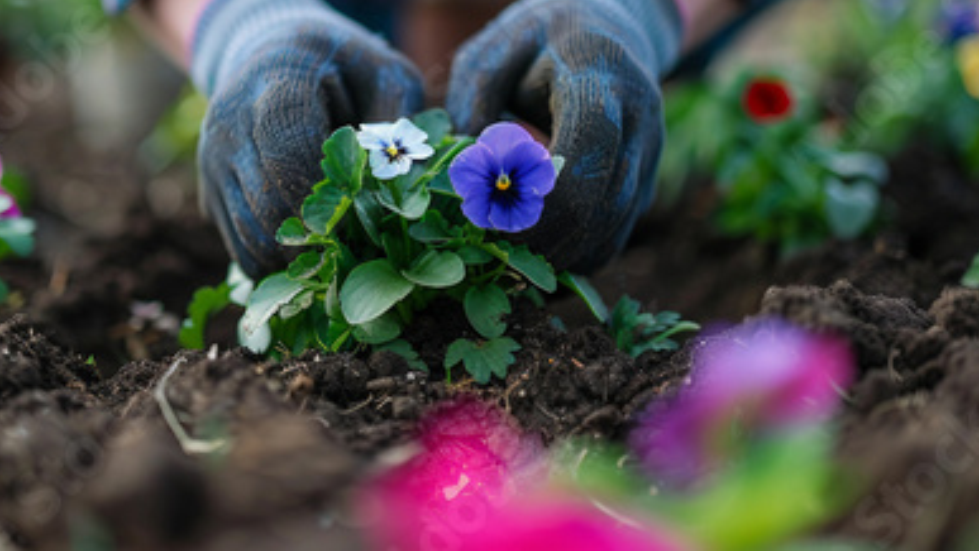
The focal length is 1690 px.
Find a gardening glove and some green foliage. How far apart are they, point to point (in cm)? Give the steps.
Gardening glove: pixel (580, 92), depth ≈ 74.1 cm
Green foliage: pixel (385, 264), depth ≈ 70.6 cm
Difference in the image plane ≈ 11.1 cm
Depth difference = 74.1 − 70.6 = 3.5 cm
Distance = √(difference in the image plane² + depth difference²) = √(11.1² + 3.5²) = 11.6 cm
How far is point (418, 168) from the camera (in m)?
0.712
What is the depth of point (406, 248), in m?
0.711
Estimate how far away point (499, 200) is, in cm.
69.1
